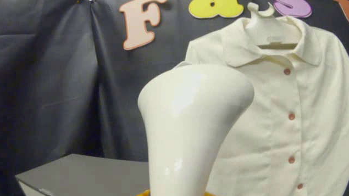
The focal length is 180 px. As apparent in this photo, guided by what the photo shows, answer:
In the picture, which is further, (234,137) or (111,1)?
(111,1)

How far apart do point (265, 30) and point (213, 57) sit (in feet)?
0.44

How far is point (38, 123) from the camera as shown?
23.84 inches

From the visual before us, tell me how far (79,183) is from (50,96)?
0.50 m

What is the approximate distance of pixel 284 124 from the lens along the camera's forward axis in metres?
0.28

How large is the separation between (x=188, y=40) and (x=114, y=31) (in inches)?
14.97

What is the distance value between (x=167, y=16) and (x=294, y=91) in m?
0.65

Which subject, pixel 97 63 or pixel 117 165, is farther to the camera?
pixel 97 63

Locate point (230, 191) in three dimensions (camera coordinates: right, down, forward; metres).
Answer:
(0.108, 0.204, 0.289)

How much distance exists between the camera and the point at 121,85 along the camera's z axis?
2.650 ft

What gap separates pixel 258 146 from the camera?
11.44 inches

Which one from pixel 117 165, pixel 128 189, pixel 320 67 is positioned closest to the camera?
pixel 320 67

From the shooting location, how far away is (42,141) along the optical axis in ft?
1.98

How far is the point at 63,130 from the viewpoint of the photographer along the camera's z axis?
26.83 inches

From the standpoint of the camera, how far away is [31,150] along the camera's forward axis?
1.833 feet

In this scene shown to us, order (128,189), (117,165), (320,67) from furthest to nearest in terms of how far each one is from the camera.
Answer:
(117,165)
(128,189)
(320,67)

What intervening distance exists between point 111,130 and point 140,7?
69.2 centimetres

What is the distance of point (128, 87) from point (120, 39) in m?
0.28

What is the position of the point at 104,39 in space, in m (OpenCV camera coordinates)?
(-0.350, -0.345, 0.822)

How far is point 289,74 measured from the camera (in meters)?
0.28

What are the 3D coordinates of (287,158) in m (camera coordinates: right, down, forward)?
(0.213, 0.126, 0.272)

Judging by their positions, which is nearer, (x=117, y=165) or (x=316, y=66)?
(x=316, y=66)

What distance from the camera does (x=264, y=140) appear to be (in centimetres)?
29.0
